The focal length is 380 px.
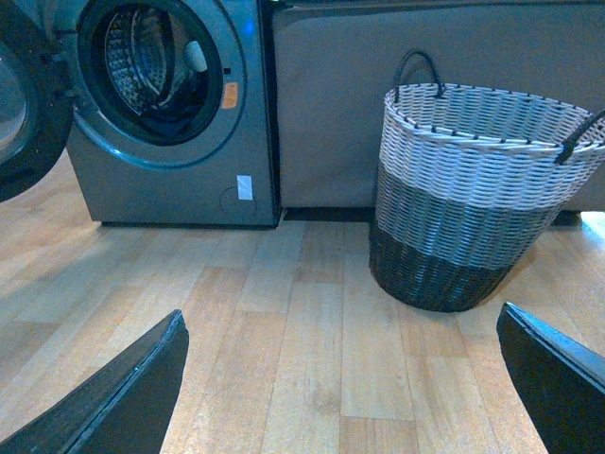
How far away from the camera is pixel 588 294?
88.3 cm

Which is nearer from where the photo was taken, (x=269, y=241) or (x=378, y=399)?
(x=378, y=399)

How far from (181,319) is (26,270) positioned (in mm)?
1200

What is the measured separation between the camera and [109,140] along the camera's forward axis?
105.2 cm

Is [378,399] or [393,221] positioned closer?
[378,399]

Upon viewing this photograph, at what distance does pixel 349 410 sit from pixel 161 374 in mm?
653

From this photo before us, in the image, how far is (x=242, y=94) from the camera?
0.951 m

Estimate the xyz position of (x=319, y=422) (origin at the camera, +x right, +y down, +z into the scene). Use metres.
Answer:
(0.028, 0.329, 0.645)

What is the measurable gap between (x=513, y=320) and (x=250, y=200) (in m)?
1.048

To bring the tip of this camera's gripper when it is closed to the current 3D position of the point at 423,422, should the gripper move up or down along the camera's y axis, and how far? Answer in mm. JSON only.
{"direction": "down", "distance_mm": 304}

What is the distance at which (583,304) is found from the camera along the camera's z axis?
0.857 m

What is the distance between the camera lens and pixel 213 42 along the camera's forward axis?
35.20 inches

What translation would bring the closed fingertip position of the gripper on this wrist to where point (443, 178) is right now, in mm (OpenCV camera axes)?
(256, -122, 603)

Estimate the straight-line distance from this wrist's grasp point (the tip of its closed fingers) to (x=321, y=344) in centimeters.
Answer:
73.3

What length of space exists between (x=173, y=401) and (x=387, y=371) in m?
0.713

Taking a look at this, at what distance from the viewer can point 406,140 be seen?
28.31 inches

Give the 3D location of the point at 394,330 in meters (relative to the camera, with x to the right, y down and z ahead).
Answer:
(0.202, 0.218, 0.828)

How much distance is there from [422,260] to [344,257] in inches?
11.01

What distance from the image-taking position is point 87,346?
0.805m

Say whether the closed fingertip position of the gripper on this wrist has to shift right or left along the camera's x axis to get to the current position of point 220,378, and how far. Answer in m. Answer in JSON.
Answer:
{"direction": "left", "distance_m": 0.167}

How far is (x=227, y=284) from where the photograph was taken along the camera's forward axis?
3.183 ft

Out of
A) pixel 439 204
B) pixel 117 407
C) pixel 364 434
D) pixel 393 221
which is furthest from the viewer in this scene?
pixel 393 221

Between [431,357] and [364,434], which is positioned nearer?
[364,434]

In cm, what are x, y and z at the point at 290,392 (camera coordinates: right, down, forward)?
(-2.3, 29.9, 69.9)

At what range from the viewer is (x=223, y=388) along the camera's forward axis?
0.706 metres

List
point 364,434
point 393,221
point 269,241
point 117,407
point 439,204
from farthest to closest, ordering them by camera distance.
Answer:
1. point 269,241
2. point 393,221
3. point 439,204
4. point 364,434
5. point 117,407

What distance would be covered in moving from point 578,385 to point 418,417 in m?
0.660
